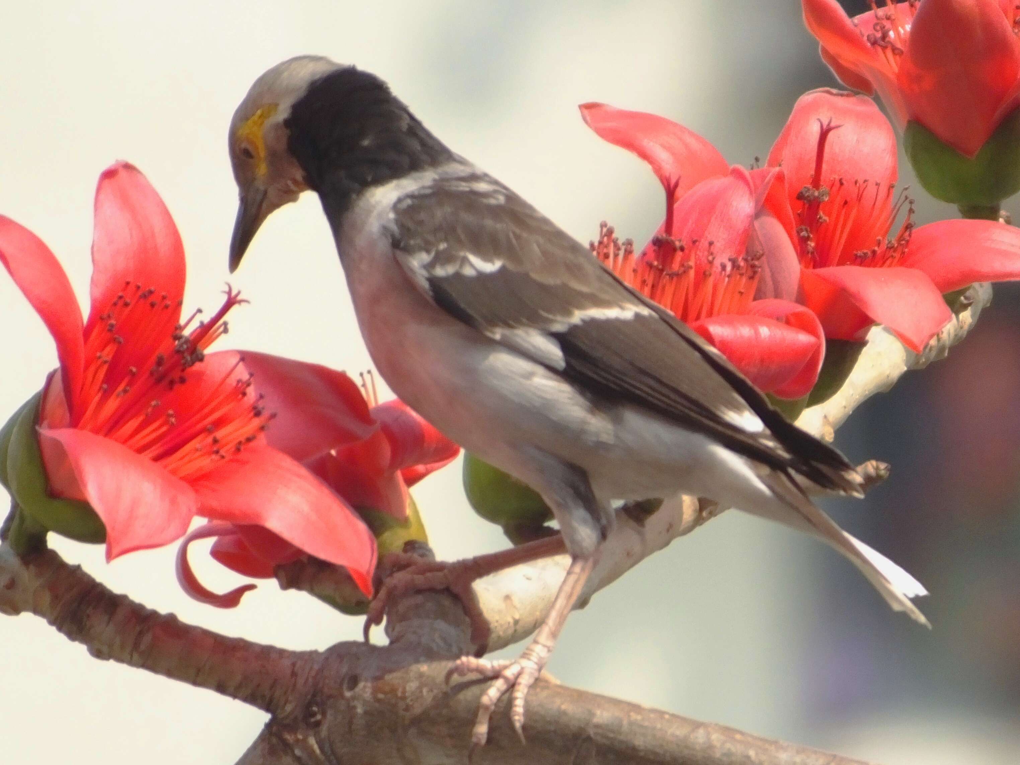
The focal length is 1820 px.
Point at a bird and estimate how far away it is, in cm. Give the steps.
Pixel: (524, 342)
Edge pixels: (249, 92), (922, 622)
Apparent span = √((922 - 249)² + (622 - 92)²) = 857 px
Real span ≈ 25.0 cm
Distance = focal length · real span / apparent span = 1820 · 25.0 / 857 = 53.1 cm
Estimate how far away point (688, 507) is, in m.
0.584
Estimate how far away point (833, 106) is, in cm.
58.5
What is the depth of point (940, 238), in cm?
53.6
